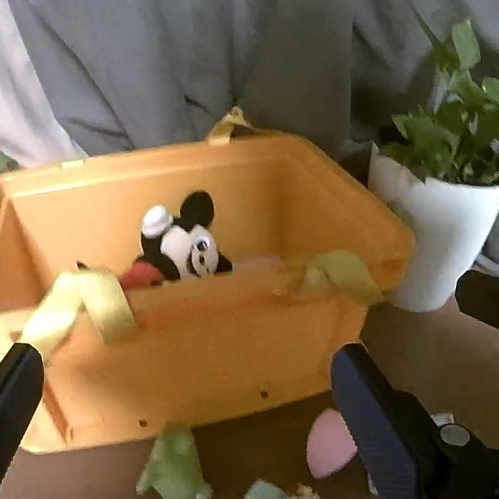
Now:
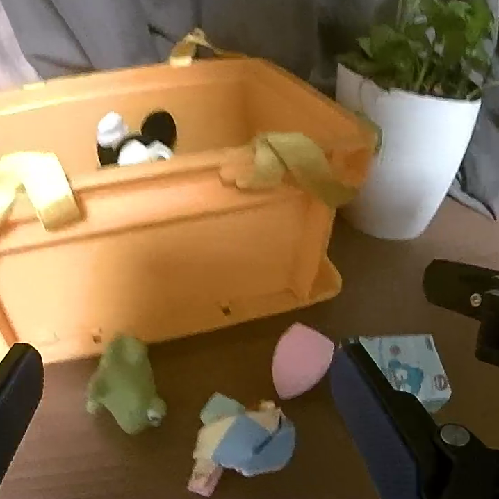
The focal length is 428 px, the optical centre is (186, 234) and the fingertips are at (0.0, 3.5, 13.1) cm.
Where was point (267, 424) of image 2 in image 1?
out of view
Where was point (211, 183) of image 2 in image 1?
[261, 298]
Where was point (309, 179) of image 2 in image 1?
[353, 292]
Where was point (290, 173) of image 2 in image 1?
[336, 288]
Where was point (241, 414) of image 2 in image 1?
out of view
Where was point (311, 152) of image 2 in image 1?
[356, 269]
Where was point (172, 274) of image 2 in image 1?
[216, 367]
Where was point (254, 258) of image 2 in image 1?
[292, 349]
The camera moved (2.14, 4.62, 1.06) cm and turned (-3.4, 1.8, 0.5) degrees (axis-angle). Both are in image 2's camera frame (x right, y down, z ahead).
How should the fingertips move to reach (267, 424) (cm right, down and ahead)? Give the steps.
In image 1: out of view, so can't triangulate
Estimated depth ≈ 20.2 cm
Right of the camera ≈ 4.2 cm
Down from the camera ≈ 9.8 cm
From the fingertips = (right, down, depth) - fingertips = (4.2, 9.8, 20.2) - (0.0, 3.5, 13.1) = (4.2, 6.3, 7.1) cm
Between the fingers? no
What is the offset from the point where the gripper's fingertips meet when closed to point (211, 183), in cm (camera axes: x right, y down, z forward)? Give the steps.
In image 1: (261, 298)
Lens distortion: small
With the camera's turn undone = (261, 298) rotated by (3.4, -1.8, -0.5) degrees = (247, 271)
Shift in y = 271 - 183 = 88 px
Pixels from centre = 271 - 234 = 37 px
Depth = (focal length * move down - pixels from centre * move ahead) / shift = (428 * 4.62 - 37 * 1.06) / 88 = (1977.36 - 39.22) / 88 = 1938.14 / 88 = 22.0 cm
Right of the camera = (x - centre x) * depth / focal length = (211 - 186) * 22.0 / 428 = 1.3 cm
Down from the camera = (y - centre y) * depth / focal length = (183 - 234) * 22.0 / 428 = -2.6 cm
From the fingertips = (right, down, depth) - fingertips = (1.3, -2.6, 22.0) - (0.0, 3.5, 13.1) = (1.3, -6.1, 8.9) cm
Between the fingers? no
